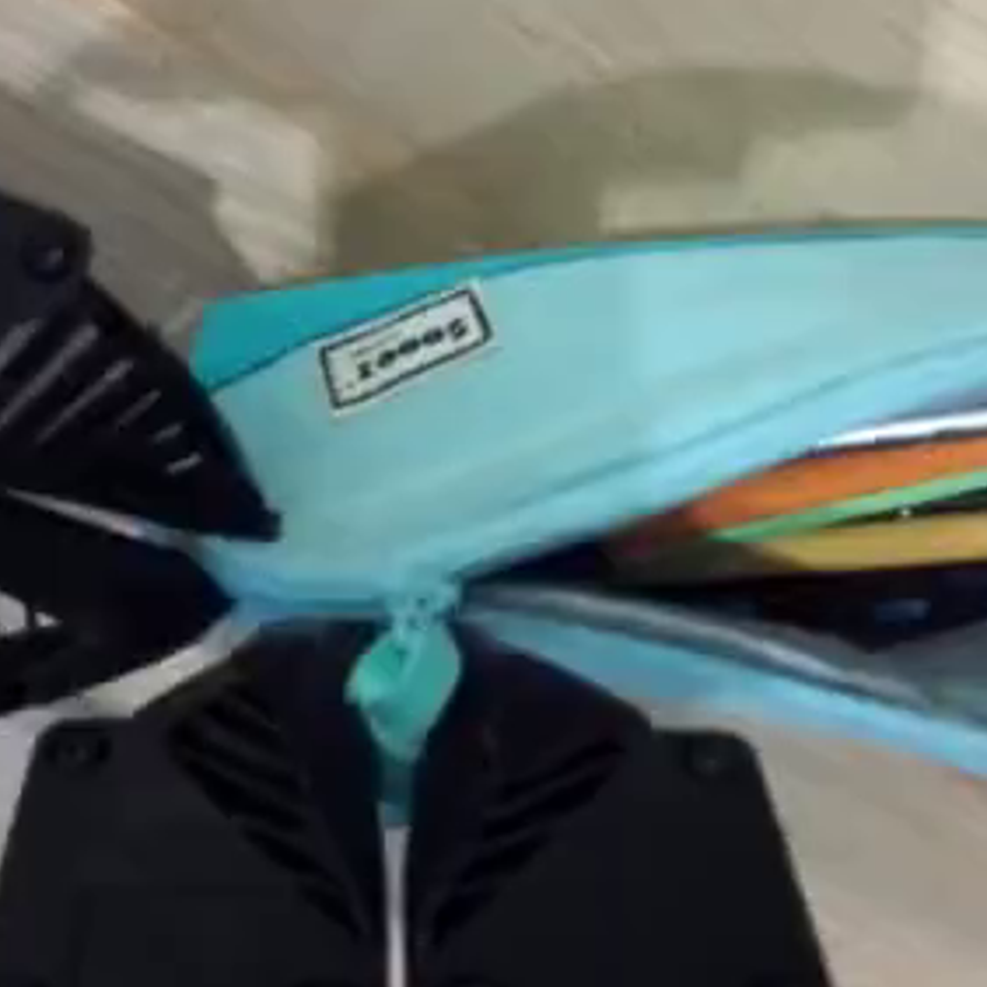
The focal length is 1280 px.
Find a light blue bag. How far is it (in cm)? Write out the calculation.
Pixel: (484, 407)
Opposite edges: (797, 722), (822, 236)
Apparent size = √((822 − 797)² + (722 − 236)²) = 487 px
Real size ≈ 8.6 cm
Distance = focal length × real size / apparent size = 1280 × 8.6 / 487 = 22.6 cm
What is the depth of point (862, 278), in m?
0.22
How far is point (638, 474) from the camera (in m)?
0.21
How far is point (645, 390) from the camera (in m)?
0.22
